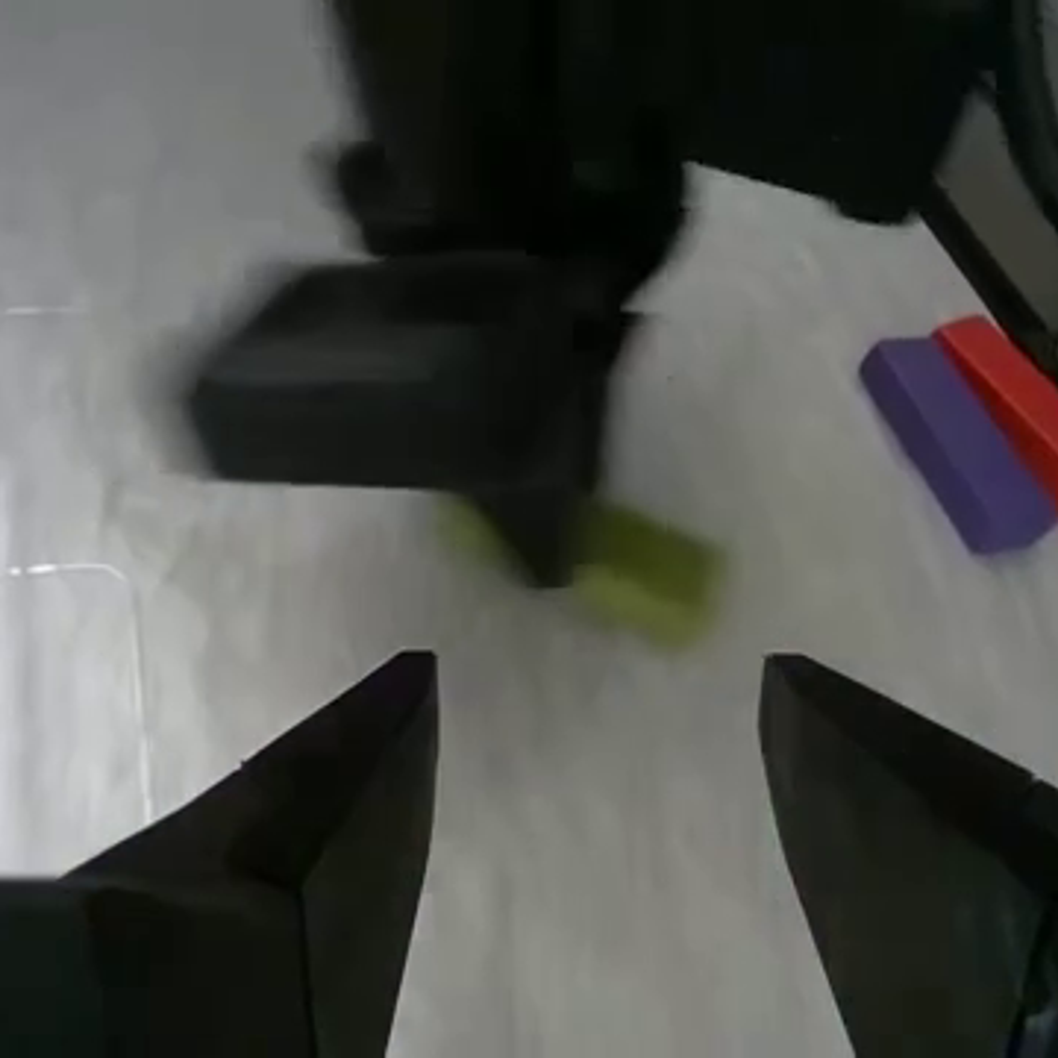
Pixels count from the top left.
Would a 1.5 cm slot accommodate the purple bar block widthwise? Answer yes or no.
no
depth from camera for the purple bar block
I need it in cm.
around 27.4 cm
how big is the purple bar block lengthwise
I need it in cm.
around 7.7 cm
